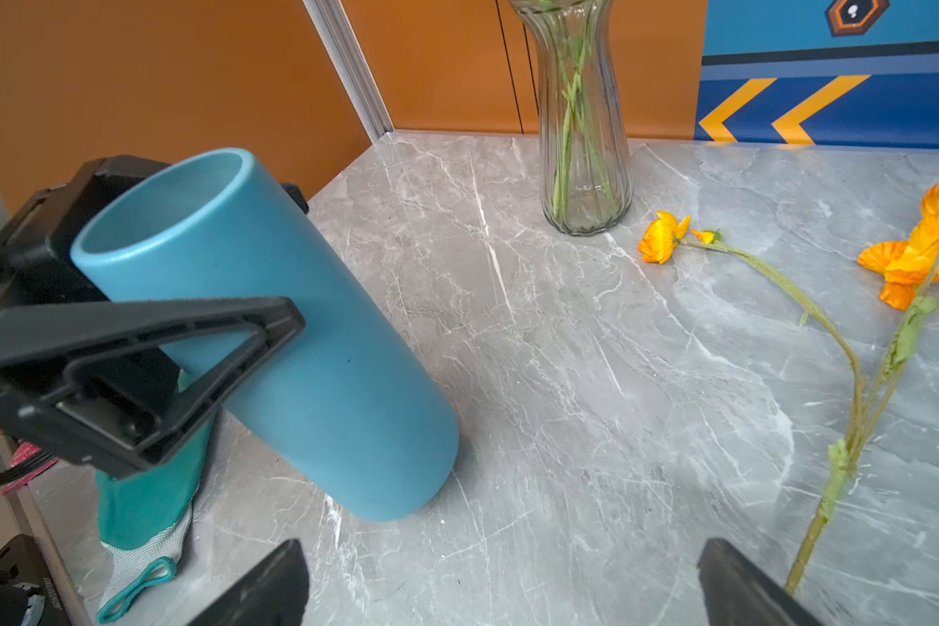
Input: Rebuilding this photo as paper cutout layers, should the blue cylinder at [207, 231] be placed behind the vase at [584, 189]?
Output: No.
Input: If this image were spun half a turn, would the gripper appear right of the vase?
Output: Yes.
Input: To keep a tool well away from the blue cylinder at [207, 231], on which side of the vase should it wait, left or right in the image?
Output: Right.
Input: Would the blue cylinder at [207, 231] need a longer hook than the vase to pull it in to the camera?
Output: No.
